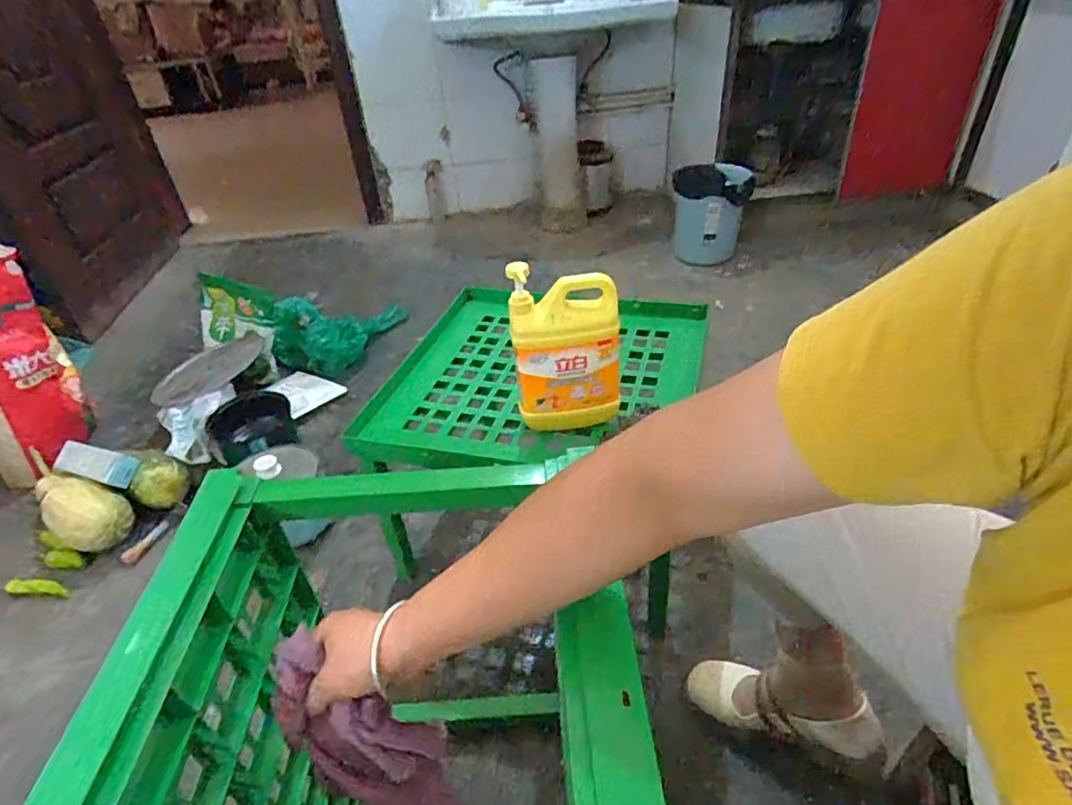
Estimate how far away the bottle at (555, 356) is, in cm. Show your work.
Edges: (527, 263), (538, 431)
Actual size ≈ 23.5 cm
Size in the image = √((538 - 527)² + (431 - 263)²) = 168 px
Focal length ≈ 590 px
Distance from the camera = focal length × actual size / size in the image = 590 × 23.5 / 168 = 82.5 cm
